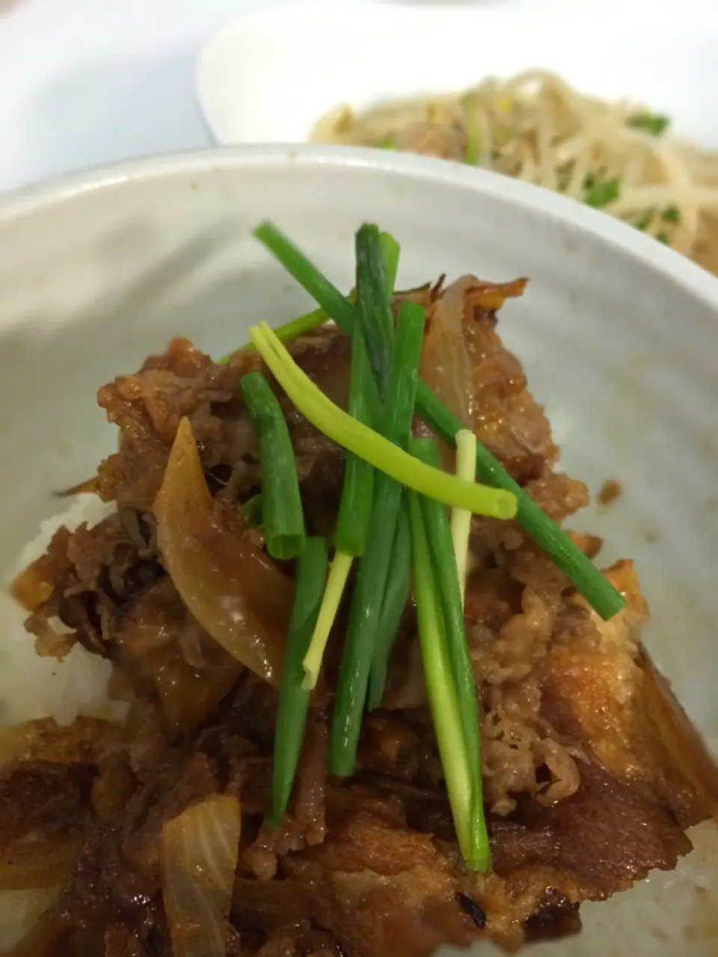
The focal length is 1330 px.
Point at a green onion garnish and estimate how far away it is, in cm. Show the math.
Location: (375, 547)
Endpoints: (341, 773), (413, 303)
Span in the image = √((413 − 341)² + (773 − 303)²) = 475 px
True span ≈ 5.0 cm
Distance from the camera = focal length × true span ÷ span in the image = 1330 × 5.0 ÷ 475 = 14.0 cm
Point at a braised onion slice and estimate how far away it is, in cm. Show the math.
Location: (219, 566)
Endpoints: (177, 430), (277, 682)
Span in the image = √((277 − 177)² + (682 − 430)²) = 271 px
True span ≈ 2.9 cm
Distance from the camera = focal length × true span ÷ span in the image = 1330 × 2.9 ÷ 271 = 14.2 cm
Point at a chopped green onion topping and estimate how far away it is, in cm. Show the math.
Location: (297, 673)
Endpoints: (274, 825), (314, 538)
Span in the image = √((314 − 274)² + (825 − 538)²) = 290 px
True span ≈ 3.0 cm
Distance from the camera = focal length × true span ÷ span in the image = 1330 × 3.0 ÷ 290 = 13.8 cm
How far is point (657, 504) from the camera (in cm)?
19.0
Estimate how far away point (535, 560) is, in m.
0.15
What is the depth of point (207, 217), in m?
0.18
